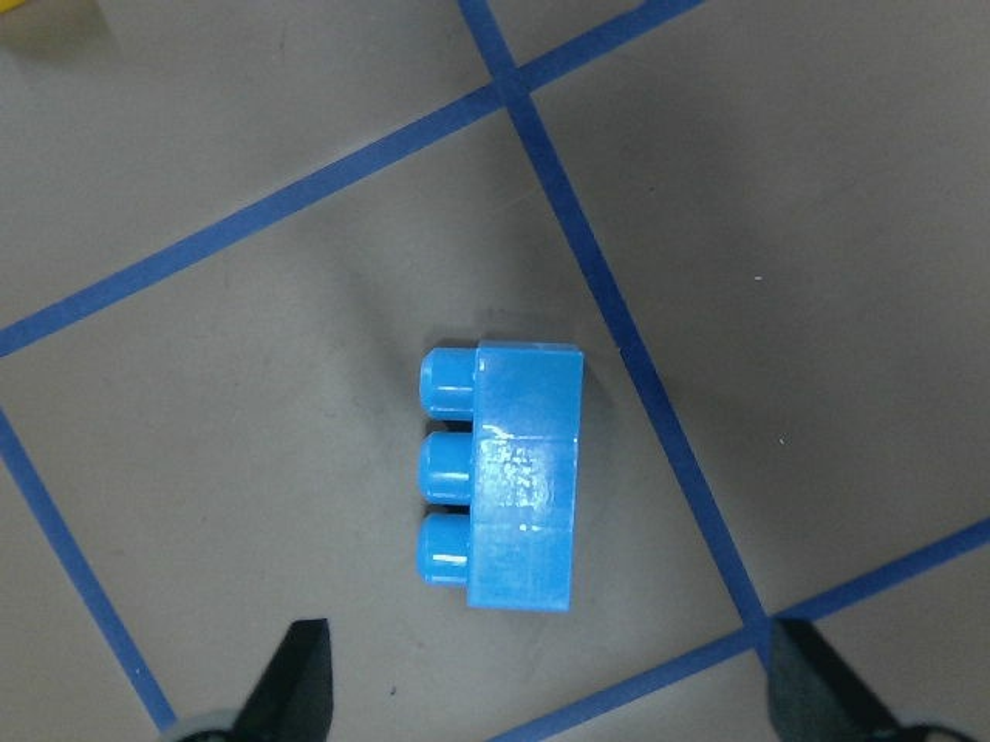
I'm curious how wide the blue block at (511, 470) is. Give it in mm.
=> The blue block at (511, 470) is approximately 56mm in width.
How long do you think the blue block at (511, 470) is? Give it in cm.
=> The true length of the blue block at (511, 470), not its pixel size, is 9.5cm.
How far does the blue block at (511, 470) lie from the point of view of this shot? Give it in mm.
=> From where the picture was taken, the blue block at (511, 470) is about 252mm away.
